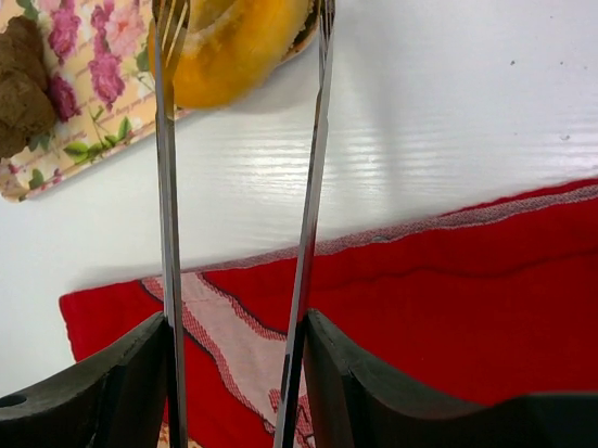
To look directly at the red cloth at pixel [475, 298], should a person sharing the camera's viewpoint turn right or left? right
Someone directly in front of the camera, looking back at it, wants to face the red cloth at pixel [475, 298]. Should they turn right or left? left
